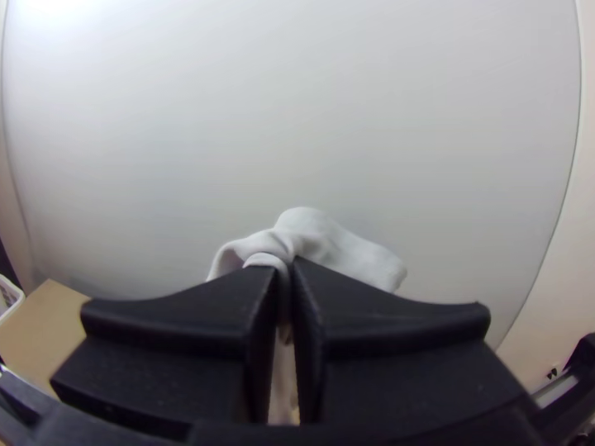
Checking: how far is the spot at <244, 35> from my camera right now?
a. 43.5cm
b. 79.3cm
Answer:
a
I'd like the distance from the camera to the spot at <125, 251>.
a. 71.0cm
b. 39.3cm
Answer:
a
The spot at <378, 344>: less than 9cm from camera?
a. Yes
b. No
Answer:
a
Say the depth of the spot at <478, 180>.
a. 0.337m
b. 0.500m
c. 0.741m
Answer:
b
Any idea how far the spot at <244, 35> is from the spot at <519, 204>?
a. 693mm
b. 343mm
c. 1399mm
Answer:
a
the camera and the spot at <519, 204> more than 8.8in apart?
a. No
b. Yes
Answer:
b
